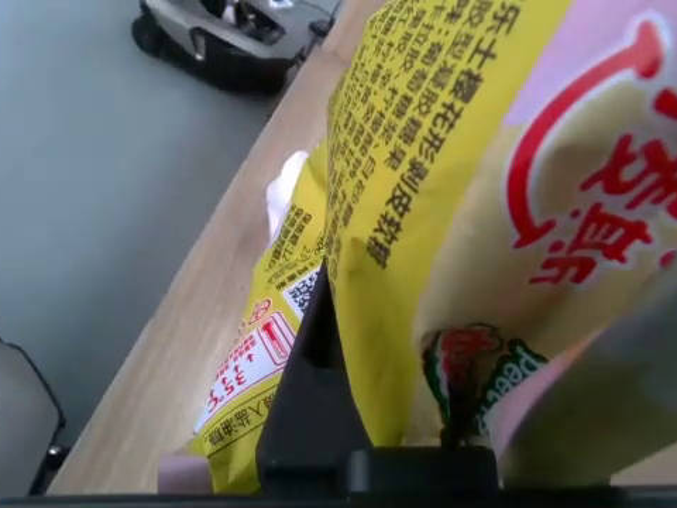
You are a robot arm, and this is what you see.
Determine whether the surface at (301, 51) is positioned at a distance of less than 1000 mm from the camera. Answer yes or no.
no

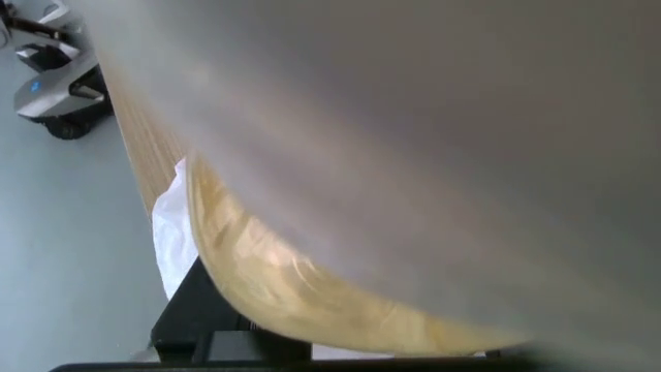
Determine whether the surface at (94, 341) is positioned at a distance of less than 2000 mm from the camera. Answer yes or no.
yes

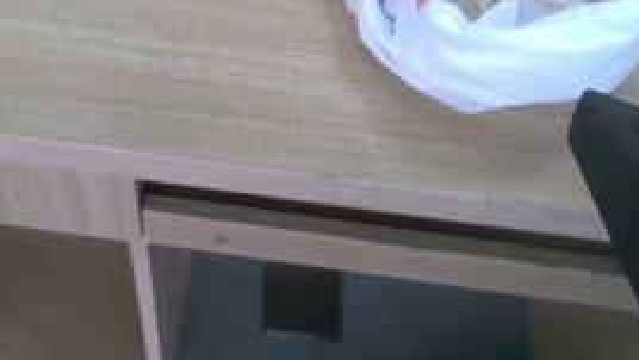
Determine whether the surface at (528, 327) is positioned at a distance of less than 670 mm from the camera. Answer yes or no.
no

